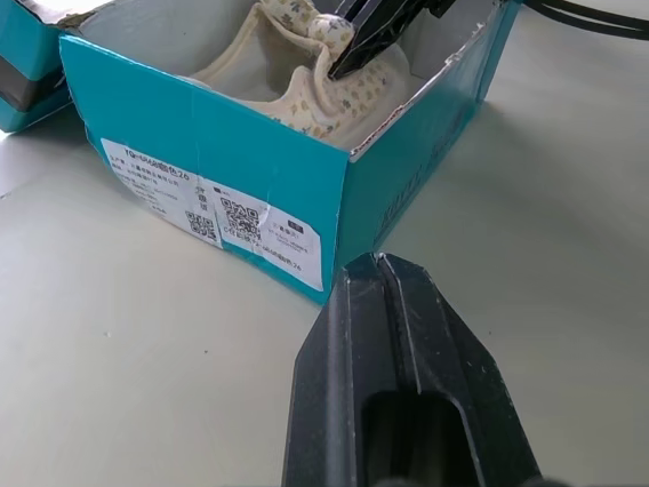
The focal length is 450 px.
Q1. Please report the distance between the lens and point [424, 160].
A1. 21.1 cm

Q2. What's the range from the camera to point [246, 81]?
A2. 25.1 cm

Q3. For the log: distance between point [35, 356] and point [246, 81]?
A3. 16.7 cm

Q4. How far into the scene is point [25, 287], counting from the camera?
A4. 20.2 cm

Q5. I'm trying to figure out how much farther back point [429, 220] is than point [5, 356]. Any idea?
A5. 5.2 cm

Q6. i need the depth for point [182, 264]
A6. 21.0 cm

